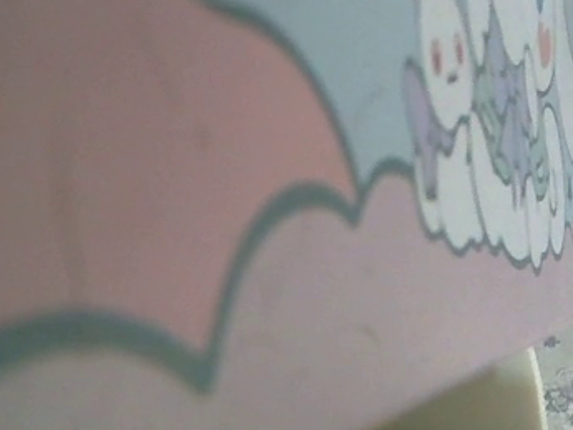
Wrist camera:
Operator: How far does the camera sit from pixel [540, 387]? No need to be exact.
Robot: Around 179 mm
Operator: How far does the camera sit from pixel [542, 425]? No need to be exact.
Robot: Around 178 mm
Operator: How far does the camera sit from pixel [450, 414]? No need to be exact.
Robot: Around 183 mm
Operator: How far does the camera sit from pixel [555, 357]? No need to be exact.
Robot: Around 629 mm
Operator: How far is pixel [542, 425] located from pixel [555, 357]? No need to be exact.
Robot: Around 493 mm
